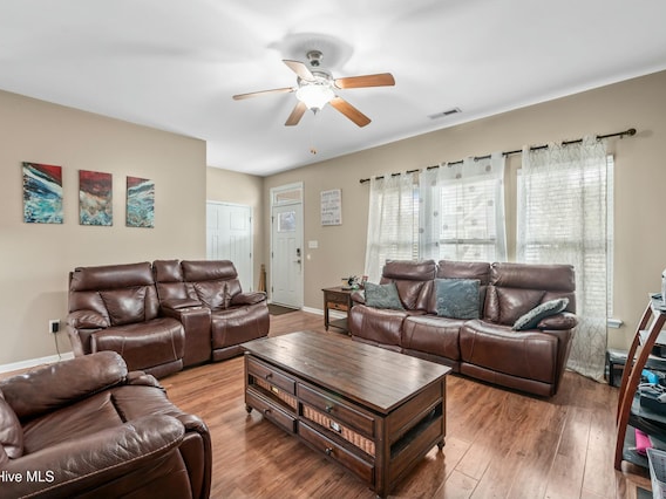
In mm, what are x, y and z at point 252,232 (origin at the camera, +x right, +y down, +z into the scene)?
(-1649, -346, 6440)

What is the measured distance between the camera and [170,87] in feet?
9.67

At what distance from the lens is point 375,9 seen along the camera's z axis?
6.61 feet

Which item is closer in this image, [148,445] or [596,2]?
[148,445]

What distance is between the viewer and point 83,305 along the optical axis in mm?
2972

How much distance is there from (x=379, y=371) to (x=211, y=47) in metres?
2.56

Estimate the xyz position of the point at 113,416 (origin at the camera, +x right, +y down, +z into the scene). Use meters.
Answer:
(-0.99, 0.75, 1.39)

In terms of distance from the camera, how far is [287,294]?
613 cm

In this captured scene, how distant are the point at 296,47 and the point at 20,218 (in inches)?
126

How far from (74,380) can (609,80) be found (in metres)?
4.57

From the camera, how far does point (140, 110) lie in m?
3.47

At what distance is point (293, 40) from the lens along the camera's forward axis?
229 centimetres

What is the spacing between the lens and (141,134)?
393 cm

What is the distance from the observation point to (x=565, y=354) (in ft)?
8.49

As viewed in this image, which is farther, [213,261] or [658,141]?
[213,261]

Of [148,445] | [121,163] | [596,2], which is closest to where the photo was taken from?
[148,445]

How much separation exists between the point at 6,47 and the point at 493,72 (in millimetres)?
3844

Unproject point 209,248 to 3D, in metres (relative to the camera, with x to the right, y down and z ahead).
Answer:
(-2.28, -0.01, 5.78)

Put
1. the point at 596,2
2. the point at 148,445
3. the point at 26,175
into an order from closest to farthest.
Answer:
1. the point at 148,445
2. the point at 596,2
3. the point at 26,175

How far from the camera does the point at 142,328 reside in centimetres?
287

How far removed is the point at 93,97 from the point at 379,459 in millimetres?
4009

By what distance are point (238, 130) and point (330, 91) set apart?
80.8 inches

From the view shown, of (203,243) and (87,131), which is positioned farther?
(203,243)
